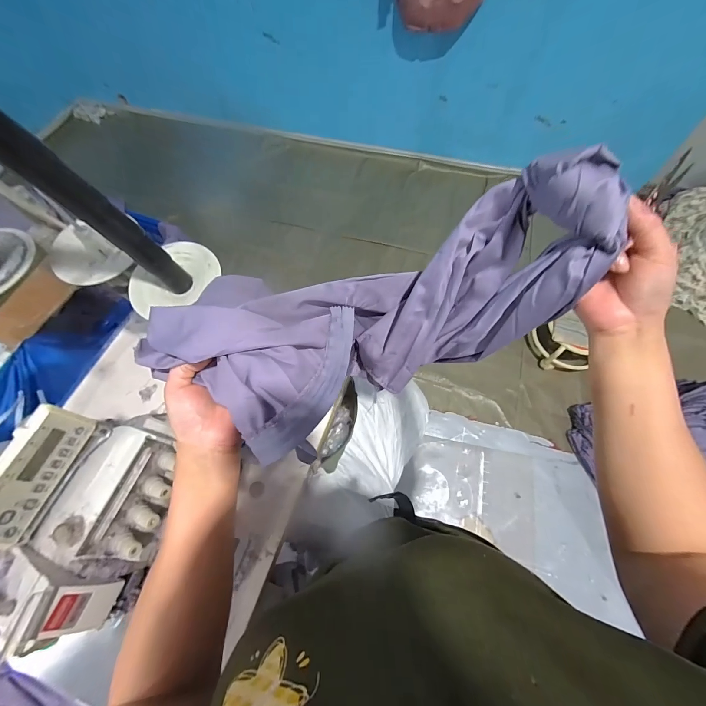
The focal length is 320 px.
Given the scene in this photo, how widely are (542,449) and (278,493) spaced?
3.931 feet

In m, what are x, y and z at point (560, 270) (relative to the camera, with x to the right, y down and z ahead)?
(0.182, -0.072, 0.282)

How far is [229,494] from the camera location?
0.316m

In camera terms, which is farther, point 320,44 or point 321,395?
point 320,44

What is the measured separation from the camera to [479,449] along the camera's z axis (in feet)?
4.463

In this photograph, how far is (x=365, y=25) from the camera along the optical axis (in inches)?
80.96

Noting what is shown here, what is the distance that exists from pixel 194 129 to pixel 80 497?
2101 millimetres

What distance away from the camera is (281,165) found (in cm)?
204.3

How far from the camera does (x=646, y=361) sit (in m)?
0.286

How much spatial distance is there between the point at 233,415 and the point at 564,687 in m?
0.285

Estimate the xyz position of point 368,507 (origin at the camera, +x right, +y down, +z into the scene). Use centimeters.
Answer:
(3.8, 37.7, 78.6)

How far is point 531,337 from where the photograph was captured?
1539mm

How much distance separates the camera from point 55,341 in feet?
2.675

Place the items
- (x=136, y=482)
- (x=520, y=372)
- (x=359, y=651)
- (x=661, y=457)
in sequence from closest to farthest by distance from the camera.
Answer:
(x=359, y=651)
(x=661, y=457)
(x=136, y=482)
(x=520, y=372)

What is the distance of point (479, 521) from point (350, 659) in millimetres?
1245

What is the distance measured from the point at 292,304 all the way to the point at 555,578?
1405 mm

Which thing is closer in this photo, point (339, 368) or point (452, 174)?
point (339, 368)

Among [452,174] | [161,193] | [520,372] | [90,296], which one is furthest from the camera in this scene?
[452,174]

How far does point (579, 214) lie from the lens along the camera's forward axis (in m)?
0.251

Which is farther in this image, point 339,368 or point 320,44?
point 320,44

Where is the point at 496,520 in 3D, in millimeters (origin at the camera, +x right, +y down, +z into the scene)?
(557, 652, 1254)

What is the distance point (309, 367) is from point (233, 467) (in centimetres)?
12.4

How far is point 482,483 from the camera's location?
1306 millimetres
